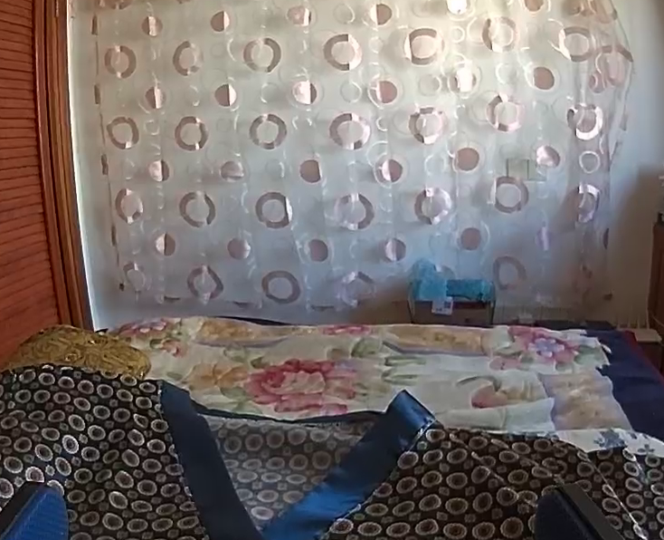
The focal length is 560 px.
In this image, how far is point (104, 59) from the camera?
7.418ft

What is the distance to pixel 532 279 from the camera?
2.231 m

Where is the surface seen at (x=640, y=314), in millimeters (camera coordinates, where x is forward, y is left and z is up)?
(2192, -1294, -153)

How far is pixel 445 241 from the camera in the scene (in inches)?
89.24

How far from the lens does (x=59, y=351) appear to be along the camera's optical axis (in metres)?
0.534

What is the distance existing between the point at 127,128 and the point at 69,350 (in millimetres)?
1991

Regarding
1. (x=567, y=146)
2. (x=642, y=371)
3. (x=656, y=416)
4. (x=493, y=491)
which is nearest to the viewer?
(x=493, y=491)

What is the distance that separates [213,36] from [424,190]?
104.9cm

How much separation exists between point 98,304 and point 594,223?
214.7 centimetres

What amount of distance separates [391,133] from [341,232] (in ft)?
1.434

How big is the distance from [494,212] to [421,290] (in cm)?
42.7

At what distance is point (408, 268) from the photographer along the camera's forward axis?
7.541ft

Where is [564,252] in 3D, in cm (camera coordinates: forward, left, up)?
(219.4, -92.5, 8.8)

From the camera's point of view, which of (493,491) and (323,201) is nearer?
(493,491)

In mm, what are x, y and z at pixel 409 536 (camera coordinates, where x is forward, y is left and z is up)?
(324, -49, -160)

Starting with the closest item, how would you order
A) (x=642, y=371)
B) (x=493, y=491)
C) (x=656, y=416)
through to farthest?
(x=493, y=491) < (x=656, y=416) < (x=642, y=371)

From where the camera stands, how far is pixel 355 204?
89.58 inches

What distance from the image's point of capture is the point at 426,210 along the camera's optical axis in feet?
7.399

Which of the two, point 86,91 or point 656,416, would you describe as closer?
point 656,416

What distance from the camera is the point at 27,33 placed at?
47.23 inches

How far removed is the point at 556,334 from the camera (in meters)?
1.536

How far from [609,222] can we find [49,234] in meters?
1.997

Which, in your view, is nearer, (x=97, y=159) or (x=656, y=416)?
(x=656, y=416)
